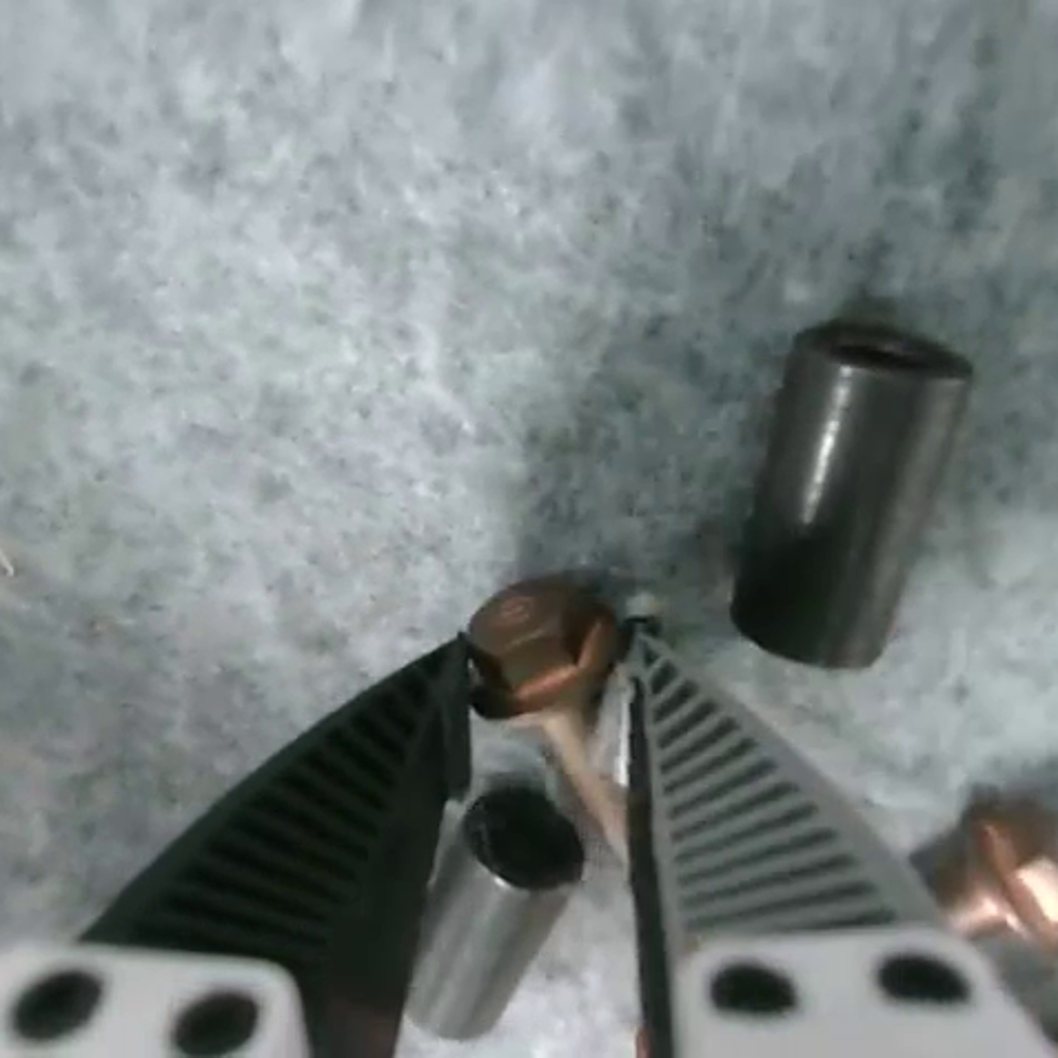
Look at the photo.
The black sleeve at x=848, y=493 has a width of 1.8 cm.
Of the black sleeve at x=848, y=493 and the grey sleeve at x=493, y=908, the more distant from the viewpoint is the grey sleeve.
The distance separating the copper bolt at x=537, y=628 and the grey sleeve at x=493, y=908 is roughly 4.3 cm.
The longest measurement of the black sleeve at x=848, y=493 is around 3.7 cm.
